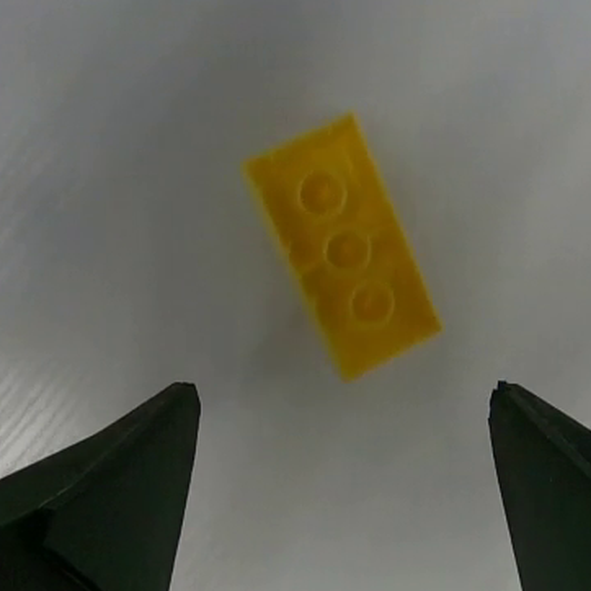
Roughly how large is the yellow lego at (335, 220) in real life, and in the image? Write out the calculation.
True size ≈ 6.2 cm
Opposite edges: (297, 138), (397, 353)
Size in the image = √((397 − 297)² + (353 − 138)²) = 237 px
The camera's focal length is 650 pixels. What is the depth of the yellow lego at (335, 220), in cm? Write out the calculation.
Distance from the camera = focal length × true size / size in the image = 650 × 6.2 / 237 = 17.0 cm
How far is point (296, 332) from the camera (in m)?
0.188
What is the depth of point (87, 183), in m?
0.165
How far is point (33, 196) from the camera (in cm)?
16.2
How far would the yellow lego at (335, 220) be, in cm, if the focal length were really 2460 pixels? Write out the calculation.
Distance from the camera = focal length × true size / size in the image = 2460 × 6.2 / 237 = 64.4 cm
